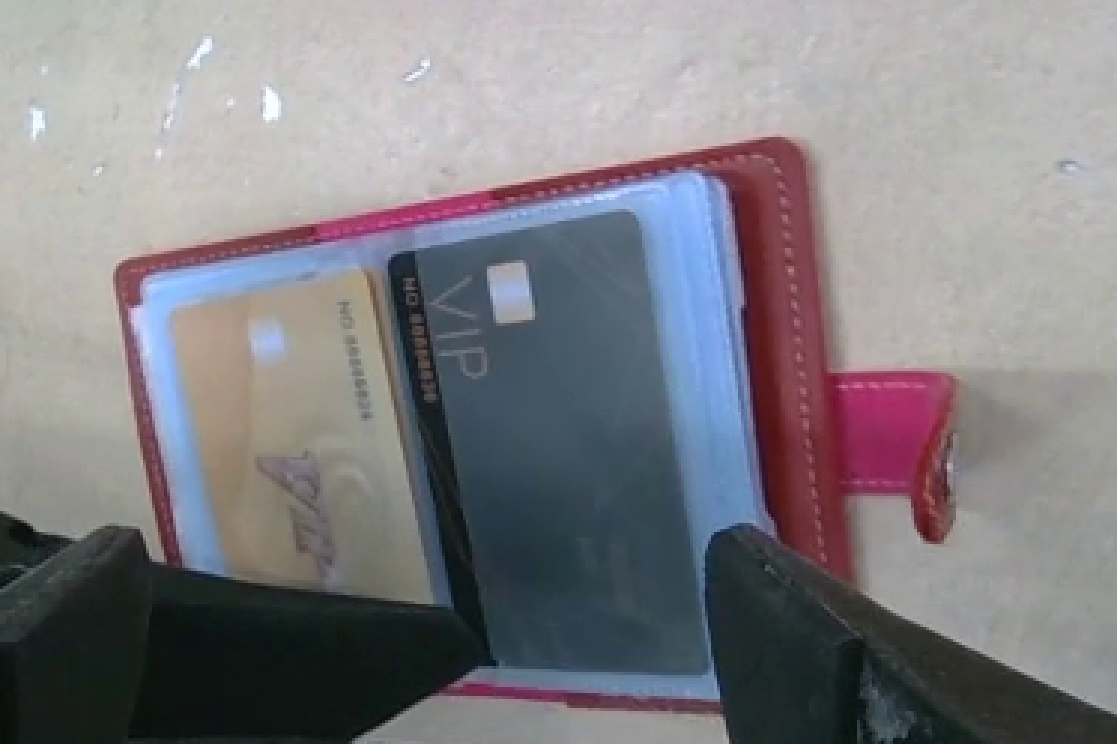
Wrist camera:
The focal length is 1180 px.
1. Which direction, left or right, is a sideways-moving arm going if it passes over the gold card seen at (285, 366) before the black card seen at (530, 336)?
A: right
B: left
A
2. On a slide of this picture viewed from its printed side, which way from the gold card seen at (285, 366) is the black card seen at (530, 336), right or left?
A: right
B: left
A
